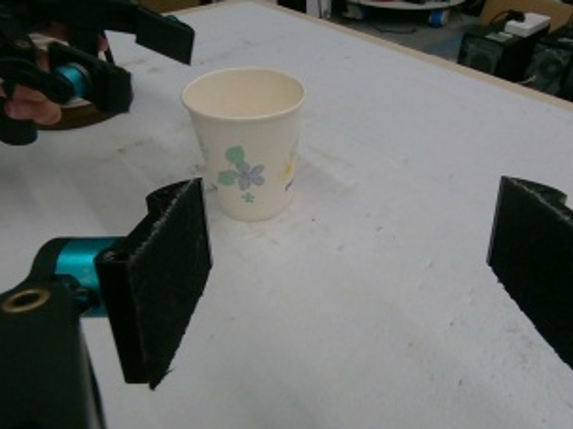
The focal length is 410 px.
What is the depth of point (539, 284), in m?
0.095
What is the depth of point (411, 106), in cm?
41.2
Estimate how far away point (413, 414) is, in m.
0.184
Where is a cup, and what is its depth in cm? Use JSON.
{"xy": [243, 101], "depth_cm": 27.1}
